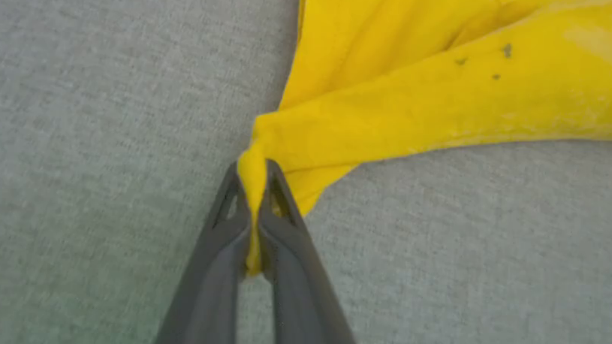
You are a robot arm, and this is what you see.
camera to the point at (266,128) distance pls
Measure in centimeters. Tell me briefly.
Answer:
The distance from the camera to the point at (266,128) is 11.4 centimeters.
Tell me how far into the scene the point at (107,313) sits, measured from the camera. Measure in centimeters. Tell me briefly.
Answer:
Seen from the camera, the point at (107,313) lies at a depth of 9.5 centimeters.
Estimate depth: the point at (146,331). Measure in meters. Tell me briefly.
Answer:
Along the camera's viewing axis, the point at (146,331) is 0.098 meters out.
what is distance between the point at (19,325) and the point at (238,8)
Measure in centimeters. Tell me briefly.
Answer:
The 3D distance between the point at (19,325) and the point at (238,8) comes to 12.0 centimeters.
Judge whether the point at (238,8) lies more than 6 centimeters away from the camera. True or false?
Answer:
true
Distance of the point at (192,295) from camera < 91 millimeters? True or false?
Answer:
true
